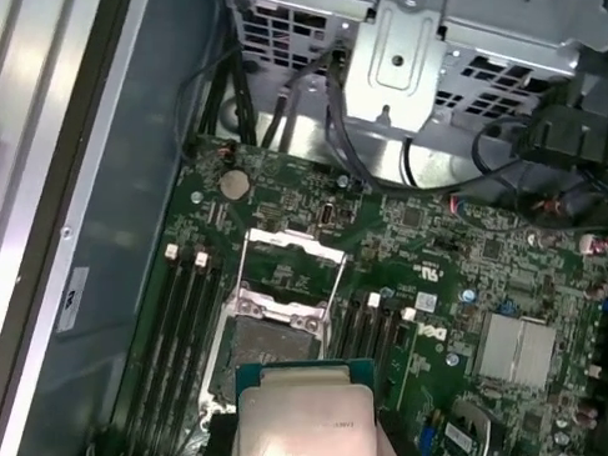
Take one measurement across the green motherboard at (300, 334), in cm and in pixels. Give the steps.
Real span ~ 30.0 cm
Endpoints: (146, 296), (582, 405)
Span in pixels = sqrt((582 - 146)**2 + (405 - 296)**2) = 449 px
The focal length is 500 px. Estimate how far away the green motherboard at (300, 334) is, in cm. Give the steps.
Depth = focal length * real span / span in pixels = 500 * 30.0 / 449 = 33.4 cm
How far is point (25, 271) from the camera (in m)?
0.19
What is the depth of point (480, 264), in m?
0.34
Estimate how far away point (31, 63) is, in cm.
37.4
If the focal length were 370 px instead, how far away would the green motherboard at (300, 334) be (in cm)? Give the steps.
Depth = focal length * real span / span in pixels = 370 * 30.0 / 449 = 24.7 cm
